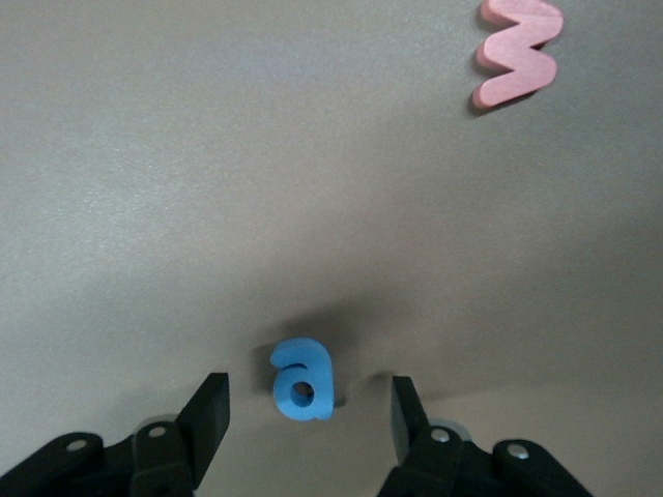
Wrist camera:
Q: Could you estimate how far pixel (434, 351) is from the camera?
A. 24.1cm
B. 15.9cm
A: B. 15.9cm
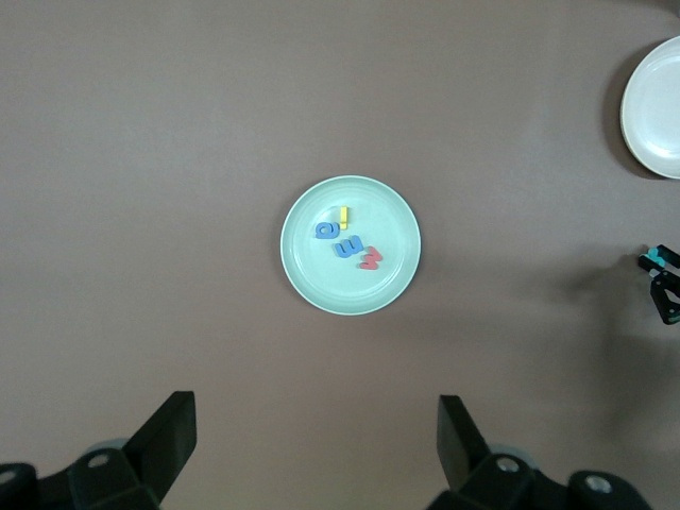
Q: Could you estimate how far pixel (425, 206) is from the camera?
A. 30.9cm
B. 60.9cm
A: B. 60.9cm
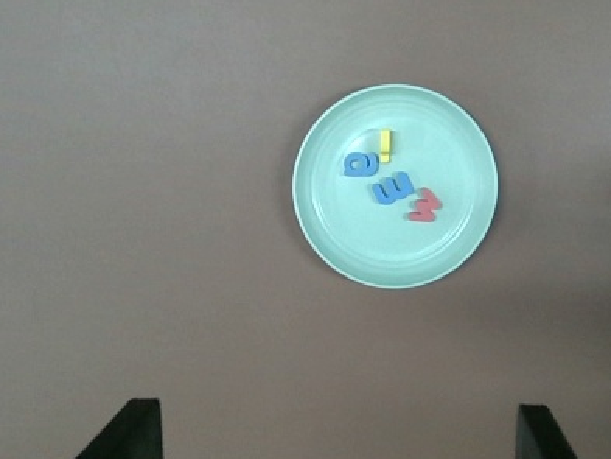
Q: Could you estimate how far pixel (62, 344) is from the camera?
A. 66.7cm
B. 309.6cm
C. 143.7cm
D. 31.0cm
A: A. 66.7cm
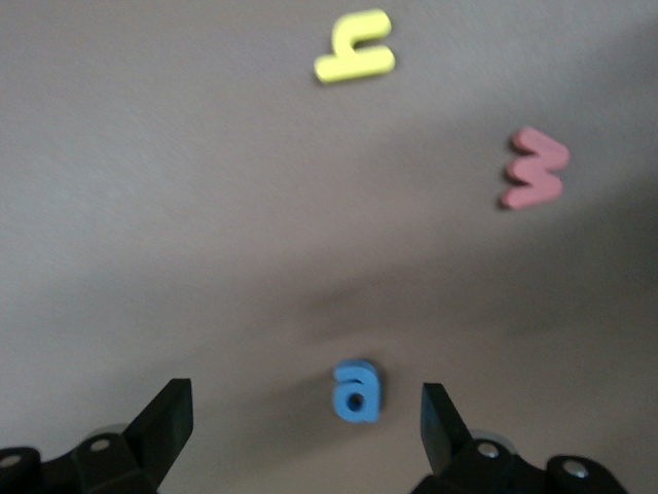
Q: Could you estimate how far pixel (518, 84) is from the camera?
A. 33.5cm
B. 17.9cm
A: B. 17.9cm
